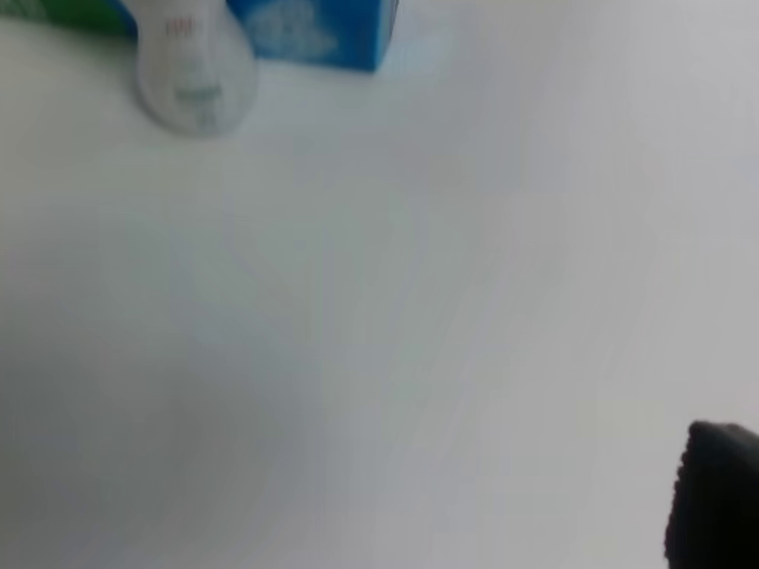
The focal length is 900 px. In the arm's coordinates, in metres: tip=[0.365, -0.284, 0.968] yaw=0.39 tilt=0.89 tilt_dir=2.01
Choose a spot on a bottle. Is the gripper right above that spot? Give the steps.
Bottle: pixel (192, 50)
Where the gripper would land: below the image
Offset right in the image ≈ -0.044 m
Offset up in the image ≈ 0.212 m
Image right, in the arm's axes = (cos(yaw), sin(yaw)) = (cos(0.39), sin(0.39)) = (0.925, 0.380)
Image up, in the arm's axes = (-sin(yaw), cos(yaw)) = (-0.380, 0.925)
Move = offset right · image right + offset up · image up = -0.044 · (0.925, 0.380) + 0.212 · (-0.380, 0.925) = (-0.121, 0.179) m
Target = tip + move = (0.365, -0.284) + (-0.121, 0.179) = (0.244, -0.105) m
Length of the move = √((-0.121)² + 0.179²) = 0.216 m
Lined up (within 0.02 m)? 0.216 ≥ 0.02, so no
